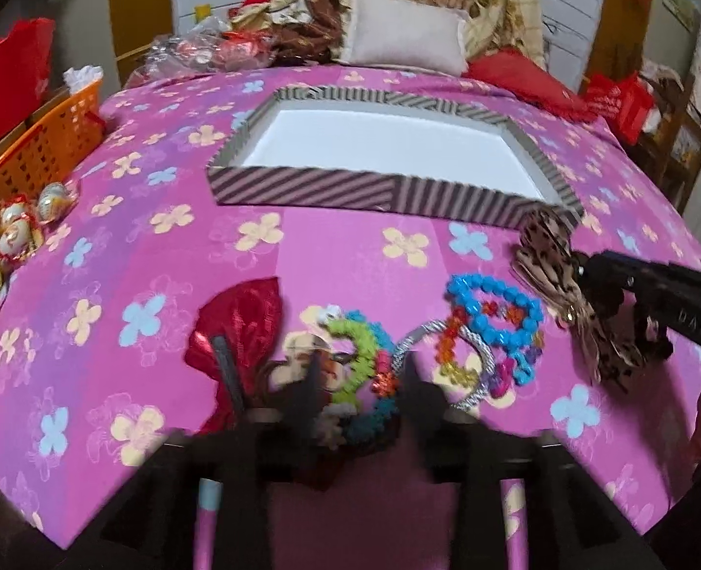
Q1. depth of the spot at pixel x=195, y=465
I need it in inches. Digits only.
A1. 2.5

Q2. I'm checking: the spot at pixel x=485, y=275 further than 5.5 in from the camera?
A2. Yes.

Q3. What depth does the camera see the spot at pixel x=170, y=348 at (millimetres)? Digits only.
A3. 154

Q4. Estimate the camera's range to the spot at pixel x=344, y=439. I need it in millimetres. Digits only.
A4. 122

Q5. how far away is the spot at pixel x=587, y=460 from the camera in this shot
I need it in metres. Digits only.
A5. 0.115

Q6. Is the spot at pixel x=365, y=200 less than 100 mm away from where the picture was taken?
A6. No.

